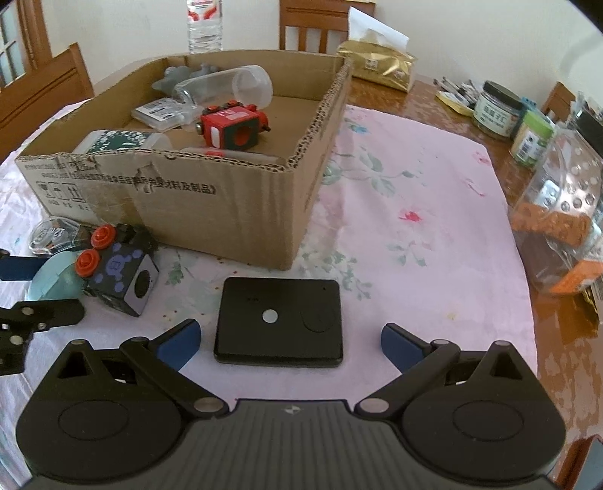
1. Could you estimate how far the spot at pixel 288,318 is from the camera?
14.8 centimeters
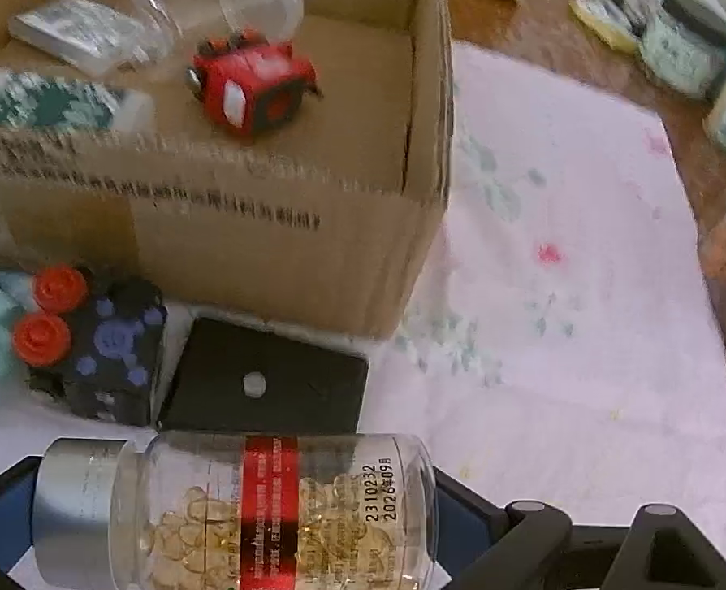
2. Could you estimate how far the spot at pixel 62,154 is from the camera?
16.6 centimeters
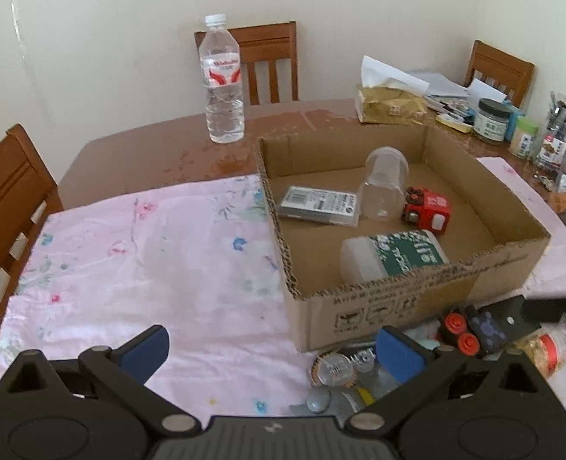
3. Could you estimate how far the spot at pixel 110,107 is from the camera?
111.7 centimeters
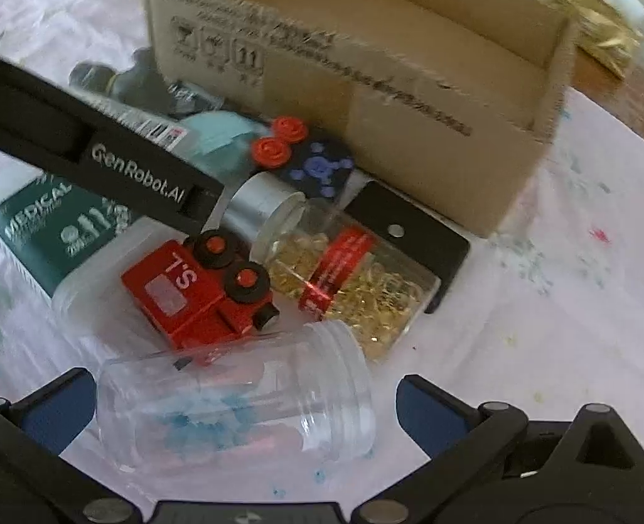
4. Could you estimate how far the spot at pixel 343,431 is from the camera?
15.9 centimeters
